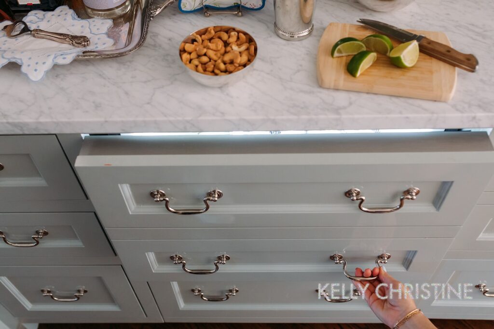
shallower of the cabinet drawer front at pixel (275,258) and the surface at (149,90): the surface at (149,90)
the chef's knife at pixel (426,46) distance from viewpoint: 113.3 cm
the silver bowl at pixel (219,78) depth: 109.3 cm
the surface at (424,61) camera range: 112.4 cm
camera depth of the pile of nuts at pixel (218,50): 113.5 cm
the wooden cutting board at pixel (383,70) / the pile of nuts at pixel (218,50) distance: 27.9 cm
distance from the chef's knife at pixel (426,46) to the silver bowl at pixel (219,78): 35.7 cm
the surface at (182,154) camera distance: 108.4 cm
